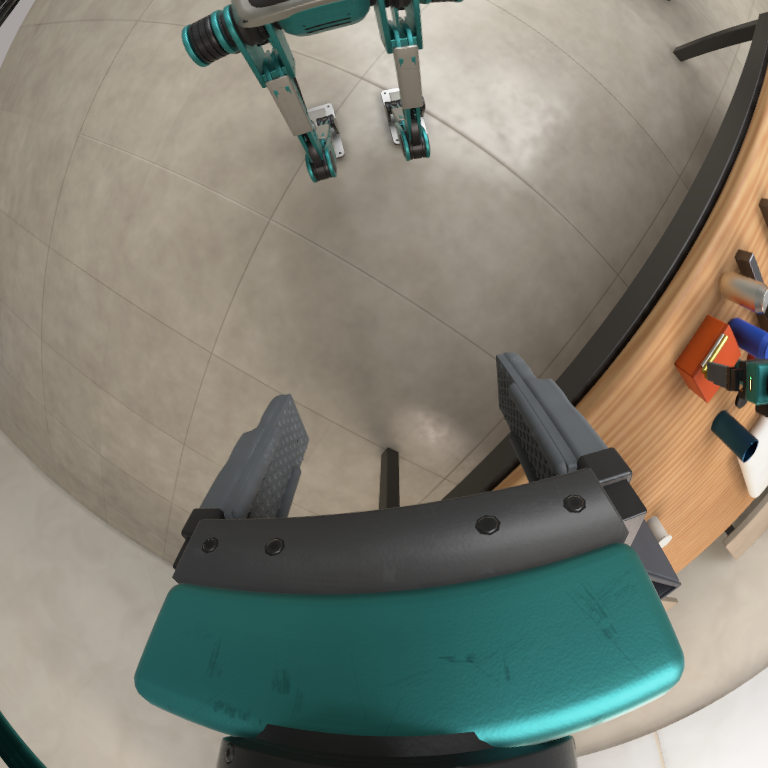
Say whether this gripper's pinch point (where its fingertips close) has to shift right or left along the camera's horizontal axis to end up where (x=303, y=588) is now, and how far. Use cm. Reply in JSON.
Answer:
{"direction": "left", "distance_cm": 2.0}

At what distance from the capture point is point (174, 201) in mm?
962

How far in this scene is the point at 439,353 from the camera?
1.24 metres

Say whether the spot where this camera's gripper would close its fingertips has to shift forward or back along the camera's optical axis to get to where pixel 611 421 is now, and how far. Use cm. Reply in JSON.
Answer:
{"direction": "forward", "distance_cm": 32.8}

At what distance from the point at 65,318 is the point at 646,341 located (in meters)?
2.27

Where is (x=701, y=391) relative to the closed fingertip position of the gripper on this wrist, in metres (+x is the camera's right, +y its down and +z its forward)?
(0.536, 0.005, 0.230)

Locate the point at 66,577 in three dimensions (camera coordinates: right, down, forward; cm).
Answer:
(-245.8, 149.8, 140.0)

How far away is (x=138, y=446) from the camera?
153.0cm

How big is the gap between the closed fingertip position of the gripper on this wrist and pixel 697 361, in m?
0.56

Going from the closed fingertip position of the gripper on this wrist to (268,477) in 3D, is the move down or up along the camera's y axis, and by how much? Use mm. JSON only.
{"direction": "down", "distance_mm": 27}

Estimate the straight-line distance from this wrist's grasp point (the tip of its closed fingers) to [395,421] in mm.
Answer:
1241

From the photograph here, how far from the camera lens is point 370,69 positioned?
758 millimetres

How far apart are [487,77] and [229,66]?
92.2 centimetres

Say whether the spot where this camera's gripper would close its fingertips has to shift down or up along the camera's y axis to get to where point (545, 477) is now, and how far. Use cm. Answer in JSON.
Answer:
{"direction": "down", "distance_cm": 2.2}

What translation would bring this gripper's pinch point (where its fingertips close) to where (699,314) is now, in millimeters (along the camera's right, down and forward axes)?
(539, -128, 228)

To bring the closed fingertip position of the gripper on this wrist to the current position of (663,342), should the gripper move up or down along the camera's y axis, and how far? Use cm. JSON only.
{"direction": "up", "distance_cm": 7.6}

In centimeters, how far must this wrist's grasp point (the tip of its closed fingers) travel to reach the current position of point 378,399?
118.6

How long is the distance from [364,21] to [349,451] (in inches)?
69.25

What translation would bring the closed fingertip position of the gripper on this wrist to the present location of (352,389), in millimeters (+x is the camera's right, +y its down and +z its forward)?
(-131, 14, 1166)

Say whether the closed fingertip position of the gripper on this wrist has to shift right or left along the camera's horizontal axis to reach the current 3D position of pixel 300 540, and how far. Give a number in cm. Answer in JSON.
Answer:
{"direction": "left", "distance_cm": 2.3}
